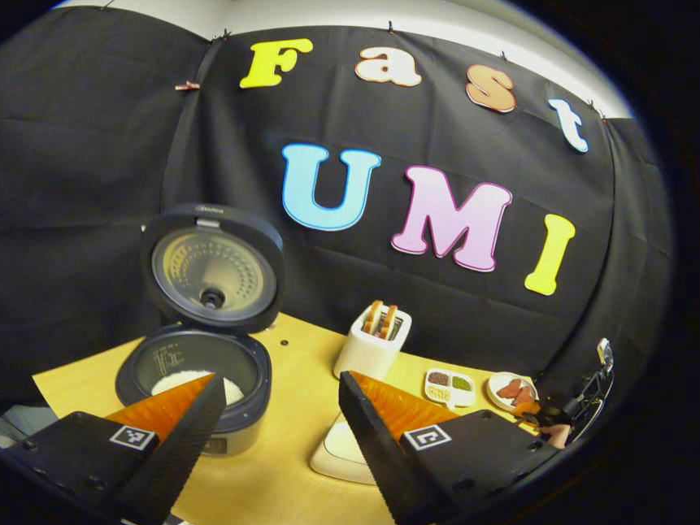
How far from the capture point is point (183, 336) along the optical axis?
0.375 meters

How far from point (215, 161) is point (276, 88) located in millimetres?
415

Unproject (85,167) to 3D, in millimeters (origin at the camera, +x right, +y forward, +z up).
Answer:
(-817, 449, 366)

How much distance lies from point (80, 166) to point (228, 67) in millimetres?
802

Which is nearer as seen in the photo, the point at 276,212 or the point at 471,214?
the point at 471,214

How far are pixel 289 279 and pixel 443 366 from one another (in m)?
0.622

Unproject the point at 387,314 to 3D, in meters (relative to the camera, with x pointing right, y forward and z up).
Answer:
(0.091, 0.595, -0.134)

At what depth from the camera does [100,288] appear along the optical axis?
610 mm

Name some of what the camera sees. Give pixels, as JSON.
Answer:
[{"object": "wooden table", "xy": [283, 480]}, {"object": "rice cooker", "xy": [193, 379]}]

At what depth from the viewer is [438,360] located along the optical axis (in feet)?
2.792

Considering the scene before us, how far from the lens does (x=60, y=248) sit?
426mm

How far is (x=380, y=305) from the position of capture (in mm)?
634

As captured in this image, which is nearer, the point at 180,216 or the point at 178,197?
the point at 180,216

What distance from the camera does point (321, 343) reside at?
0.736 metres

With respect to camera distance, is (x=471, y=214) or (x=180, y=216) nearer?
(x=180, y=216)

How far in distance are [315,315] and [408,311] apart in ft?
1.048

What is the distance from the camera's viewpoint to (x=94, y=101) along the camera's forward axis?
365mm

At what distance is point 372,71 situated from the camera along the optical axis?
70.1 cm
